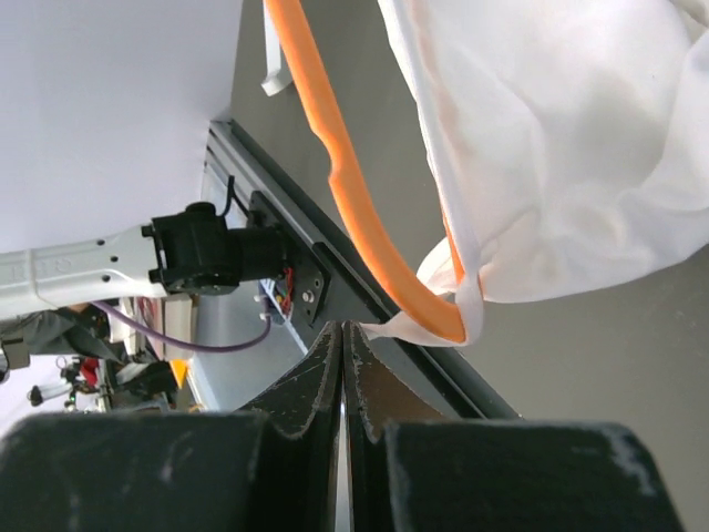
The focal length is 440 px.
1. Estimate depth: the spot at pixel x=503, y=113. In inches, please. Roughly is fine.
From the lens, the spot at pixel x=503, y=113 is about 9 in away.
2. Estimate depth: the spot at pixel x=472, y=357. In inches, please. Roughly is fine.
From the lens, the spot at pixel x=472, y=357 is about 12 in away.
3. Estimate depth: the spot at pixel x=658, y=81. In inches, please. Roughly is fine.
From the lens, the spot at pixel x=658, y=81 is about 7 in away.
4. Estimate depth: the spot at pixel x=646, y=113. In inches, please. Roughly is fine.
From the lens, the spot at pixel x=646, y=113 is about 7 in away.
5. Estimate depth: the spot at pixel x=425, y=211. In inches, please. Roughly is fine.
From the lens, the spot at pixel x=425, y=211 is about 13 in away.
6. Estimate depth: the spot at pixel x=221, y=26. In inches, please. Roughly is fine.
From the lens, the spot at pixel x=221, y=26 is about 25 in away.
